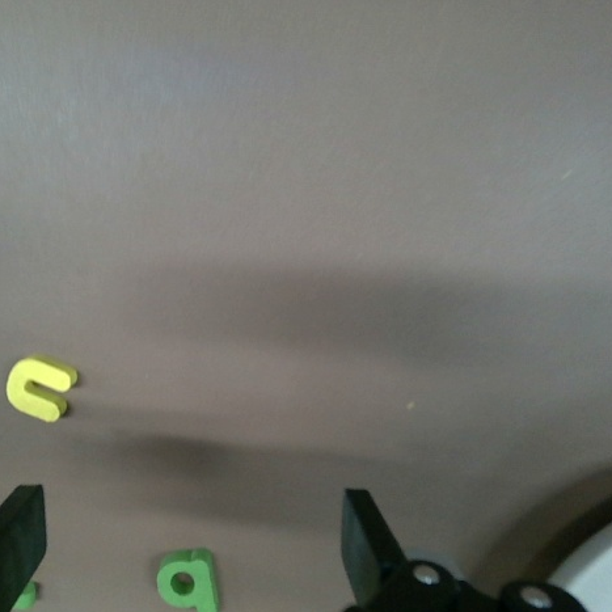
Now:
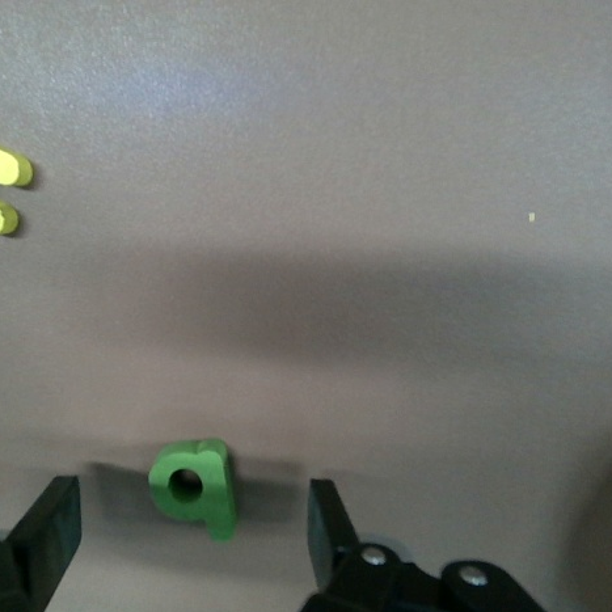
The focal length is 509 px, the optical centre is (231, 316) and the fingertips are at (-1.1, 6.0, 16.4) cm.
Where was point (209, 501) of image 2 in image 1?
[199, 594]
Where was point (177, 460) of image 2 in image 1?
[176, 566]
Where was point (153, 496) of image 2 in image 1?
[160, 590]
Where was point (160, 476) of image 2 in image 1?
[164, 578]
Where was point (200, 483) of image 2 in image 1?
[192, 581]
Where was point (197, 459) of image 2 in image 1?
[190, 565]
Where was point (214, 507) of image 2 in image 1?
[203, 598]
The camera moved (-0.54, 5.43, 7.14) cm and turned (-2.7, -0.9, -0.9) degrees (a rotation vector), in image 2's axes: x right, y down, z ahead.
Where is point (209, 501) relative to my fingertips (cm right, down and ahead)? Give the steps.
Same point in image 1: (199, 594)
Lens distortion: small
With the camera's turn undone = (199, 594) rotated by (2.7, 0.9, 0.9) degrees = (204, 563)
Parallax in y = 563 - 501 = 62 px
Pixels from centre = 563 - 316 = 247 px
Depth = (focal length * move down - pixels from centre * move ahead) / parallax = (509 * 5.43 - 247 * 7.14) / 62 = (2763.87 - 1763.58) / 62 = 1000.29 / 62 = 16.1 cm
Right of the camera = (x - centre x) * depth / focal length = (209 - 231) * 16.1 / 509 = -0.7 cm
Down from the camera = (y - centre y) * depth / focal length = (501 - 316) * 16.1 / 509 = 5.9 cm
Offset = (right, down, depth) - fingertips = (-0.7, 5.9, 16.1) - (-1.1, 6.0, 16.4) = (0.4, -0.1, -0.3) cm
If I closed now, would that point be between the fingertips? yes
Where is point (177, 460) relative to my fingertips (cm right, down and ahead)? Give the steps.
Same point in image 1: (176, 566)
Lens distortion: small
With the camera's turn undone = (176, 566) rotated by (2.7, 0.9, 0.9) degrees = (182, 536)
Parallax in y = 536 - 460 = 76 px
Pixels from centre = 536 - 316 = 220 px
Depth = (focal length * move down - pixels from centre * move ahead) / parallax = (509 * 5.43 - 220 * 7.14) / 76 = (2763.87 - 1570.8) / 76 = 1193.07 / 76 = 15.7 cm
Right of the camera = (x - centre x) * depth / focal length = (177 - 231) * 15.7 / 509 = -1.7 cm
Down from the camera = (y - centre y) * depth / focal length = (460 - 316) * 15.7 / 509 = 4.4 cm
Offset = (right, down, depth) - fingertips = (-1.7, 4.4, 15.7) - (-1.1, 6.0, 16.4) = (-0.6, -1.6, -0.7) cm
If I closed now, would that point be between the fingertips? maybe
